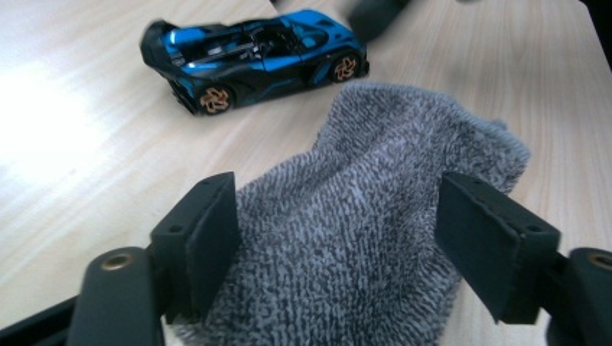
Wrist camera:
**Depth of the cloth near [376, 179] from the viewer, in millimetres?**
117 millimetres.

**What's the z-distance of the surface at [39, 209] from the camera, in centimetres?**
14.7 centimetres.

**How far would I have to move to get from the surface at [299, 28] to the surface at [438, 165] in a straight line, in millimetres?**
144 millimetres.

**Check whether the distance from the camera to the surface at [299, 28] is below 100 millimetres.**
No.

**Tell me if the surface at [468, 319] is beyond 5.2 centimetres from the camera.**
Yes.

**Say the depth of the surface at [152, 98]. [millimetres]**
204 millimetres.

